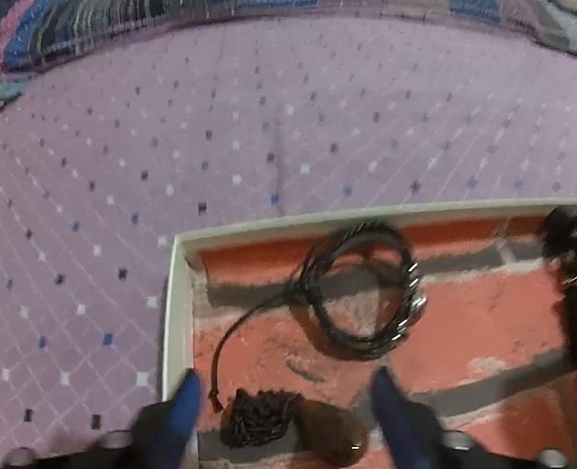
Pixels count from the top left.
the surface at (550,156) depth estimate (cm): 29.2
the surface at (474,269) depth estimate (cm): 19.9
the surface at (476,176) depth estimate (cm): 26.0
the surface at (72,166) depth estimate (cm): 29.9
